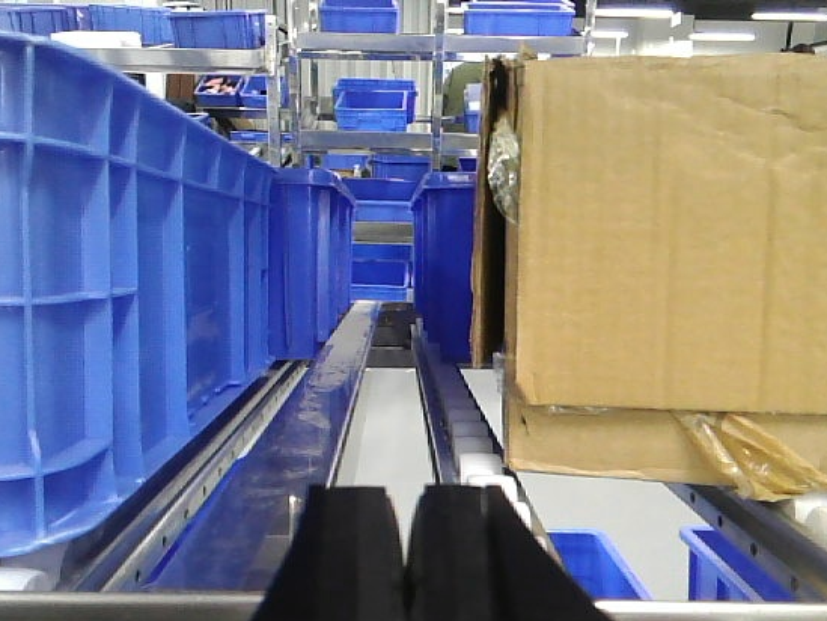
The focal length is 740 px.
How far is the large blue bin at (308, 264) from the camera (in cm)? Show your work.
Actual size ≈ 16.2 cm
Opposite edges: (305, 357), (313, 169)
Size in the image = √((313 - 305)² + (357 - 169)²) = 188 px
Distance from the camera = focal length × actual size / size in the image = 740 × 16.2 / 188 = 63.8 cm
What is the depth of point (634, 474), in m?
0.334
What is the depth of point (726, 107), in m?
0.310
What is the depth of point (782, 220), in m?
0.312
